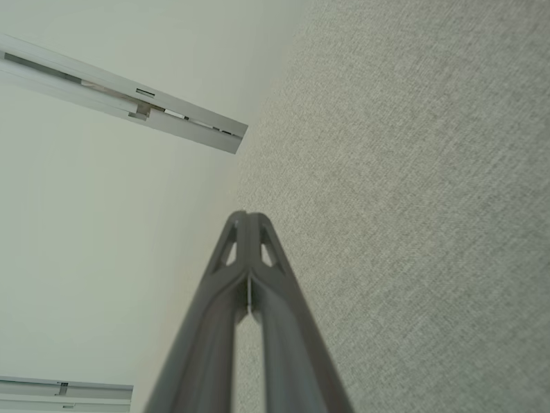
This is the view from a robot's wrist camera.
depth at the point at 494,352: 14 cm
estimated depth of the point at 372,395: 18 cm
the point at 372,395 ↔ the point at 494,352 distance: 7 cm
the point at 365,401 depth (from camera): 18 cm
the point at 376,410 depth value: 17 cm
